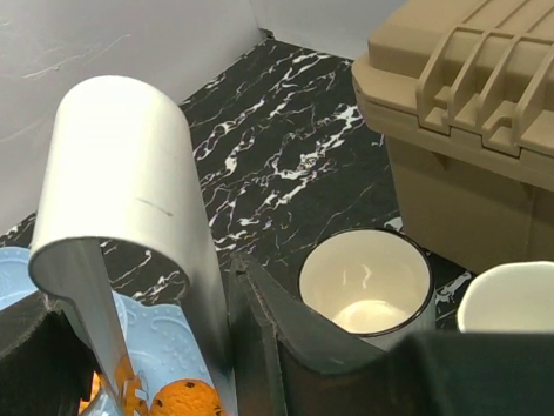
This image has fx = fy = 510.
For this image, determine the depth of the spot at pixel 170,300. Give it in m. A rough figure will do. The depth is 0.49 m.
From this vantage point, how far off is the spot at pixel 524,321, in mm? Close to 297 mm.
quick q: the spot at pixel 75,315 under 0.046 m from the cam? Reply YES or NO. NO
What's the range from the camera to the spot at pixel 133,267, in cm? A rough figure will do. 54 cm or so.
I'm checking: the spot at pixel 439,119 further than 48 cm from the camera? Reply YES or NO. NO
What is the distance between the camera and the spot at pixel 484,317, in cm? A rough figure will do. It's 30 cm away.
